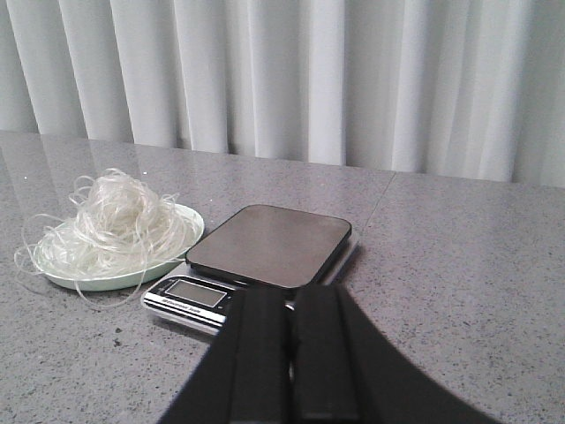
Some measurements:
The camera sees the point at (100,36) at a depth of 90.7 cm.
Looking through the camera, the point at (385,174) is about 71.7 cm away.
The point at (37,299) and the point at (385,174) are 52.0 cm apart.
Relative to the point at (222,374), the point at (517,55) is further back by 53.8 cm.
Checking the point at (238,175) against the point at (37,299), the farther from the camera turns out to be the point at (238,175).
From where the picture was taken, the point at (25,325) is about 40.2 cm away.
